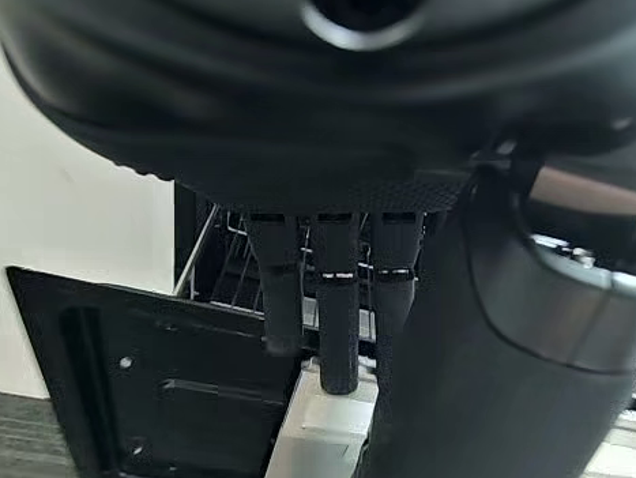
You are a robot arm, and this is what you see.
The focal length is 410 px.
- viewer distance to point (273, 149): 2.5 inches
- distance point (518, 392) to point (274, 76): 2.0 inches
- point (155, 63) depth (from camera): 2.1 inches
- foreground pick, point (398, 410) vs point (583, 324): Point (583, 324)
